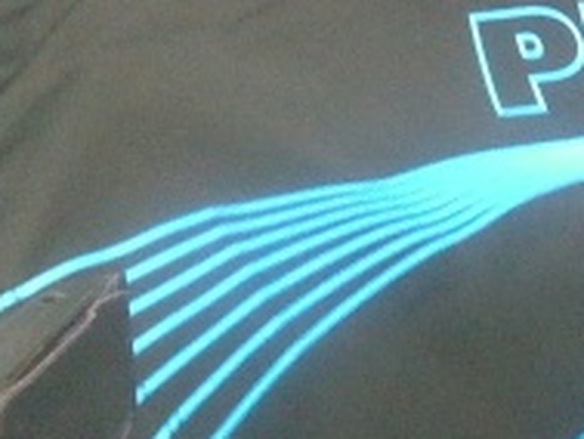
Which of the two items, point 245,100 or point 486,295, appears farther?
point 245,100

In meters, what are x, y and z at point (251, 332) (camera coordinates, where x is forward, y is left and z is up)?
(0.158, 0.009, -0.027)

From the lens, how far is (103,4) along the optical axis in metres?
0.236

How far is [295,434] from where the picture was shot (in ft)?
0.469

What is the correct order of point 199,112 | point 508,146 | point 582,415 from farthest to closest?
1. point 199,112
2. point 508,146
3. point 582,415

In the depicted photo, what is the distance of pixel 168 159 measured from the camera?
19.6cm

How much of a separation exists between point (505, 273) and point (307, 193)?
56mm

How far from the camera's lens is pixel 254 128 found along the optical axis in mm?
198

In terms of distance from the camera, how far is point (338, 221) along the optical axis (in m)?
0.174

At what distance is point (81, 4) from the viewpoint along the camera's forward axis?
0.777ft

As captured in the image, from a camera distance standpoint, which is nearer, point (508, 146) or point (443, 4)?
point (508, 146)

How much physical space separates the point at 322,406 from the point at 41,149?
11.4 cm

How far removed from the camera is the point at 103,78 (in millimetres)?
215

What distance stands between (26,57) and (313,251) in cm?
12.2

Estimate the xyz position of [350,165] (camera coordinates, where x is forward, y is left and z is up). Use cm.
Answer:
(18.5, -1.6, 1.5)

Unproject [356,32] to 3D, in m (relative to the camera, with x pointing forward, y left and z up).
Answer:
(0.216, -0.021, 0.059)

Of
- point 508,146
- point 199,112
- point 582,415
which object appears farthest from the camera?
point 199,112

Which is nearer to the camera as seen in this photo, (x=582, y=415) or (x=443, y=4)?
(x=582, y=415)

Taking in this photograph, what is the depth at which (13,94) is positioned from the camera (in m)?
0.215

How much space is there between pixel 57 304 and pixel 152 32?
0.159 m

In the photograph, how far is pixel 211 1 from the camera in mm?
231

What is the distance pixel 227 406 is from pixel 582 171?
0.109 m

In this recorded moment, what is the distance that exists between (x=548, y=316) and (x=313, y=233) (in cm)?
6.1
